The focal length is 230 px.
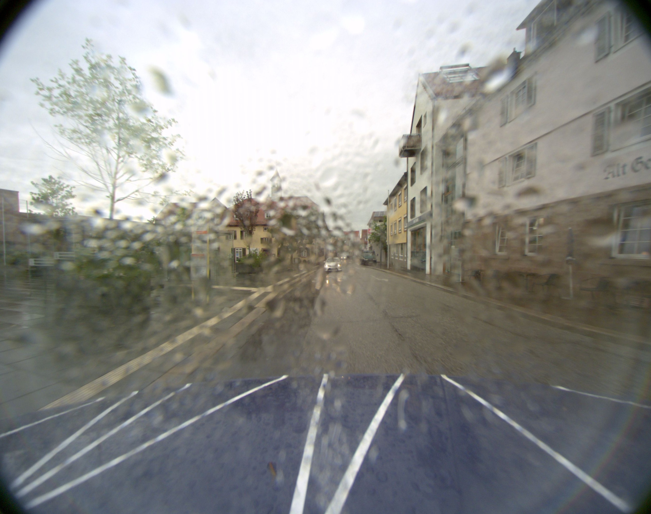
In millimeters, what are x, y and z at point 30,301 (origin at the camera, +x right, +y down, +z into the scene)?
(-10107, 1425, 7807)

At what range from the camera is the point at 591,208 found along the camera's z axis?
21.4 feet

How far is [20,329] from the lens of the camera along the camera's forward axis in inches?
197

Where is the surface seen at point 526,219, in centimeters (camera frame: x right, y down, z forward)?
(748, -151, 856)

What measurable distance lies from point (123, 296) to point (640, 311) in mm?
12943

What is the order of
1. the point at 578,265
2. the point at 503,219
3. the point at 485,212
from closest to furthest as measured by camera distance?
the point at 578,265, the point at 503,219, the point at 485,212

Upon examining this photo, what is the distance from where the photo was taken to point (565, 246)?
284 inches

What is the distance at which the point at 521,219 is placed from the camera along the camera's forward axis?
8753 mm

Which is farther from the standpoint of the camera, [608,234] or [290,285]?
[290,285]

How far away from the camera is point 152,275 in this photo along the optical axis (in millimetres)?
6438

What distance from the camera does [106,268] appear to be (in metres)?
6.73

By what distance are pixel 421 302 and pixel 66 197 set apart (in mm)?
24298

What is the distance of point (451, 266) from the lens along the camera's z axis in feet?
46.9

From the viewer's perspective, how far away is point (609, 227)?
6152mm

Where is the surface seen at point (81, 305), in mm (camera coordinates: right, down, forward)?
(-6753, 1258, 6294)

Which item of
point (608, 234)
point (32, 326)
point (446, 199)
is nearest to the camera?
point (32, 326)

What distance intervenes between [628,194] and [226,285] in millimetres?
14444

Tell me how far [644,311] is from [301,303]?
8945 mm

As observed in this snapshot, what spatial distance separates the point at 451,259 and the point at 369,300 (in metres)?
8.74

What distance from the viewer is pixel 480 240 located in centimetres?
1110

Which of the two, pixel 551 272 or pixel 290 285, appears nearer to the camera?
pixel 551 272

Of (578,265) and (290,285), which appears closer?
(578,265)

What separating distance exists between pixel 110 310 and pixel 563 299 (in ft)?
45.3
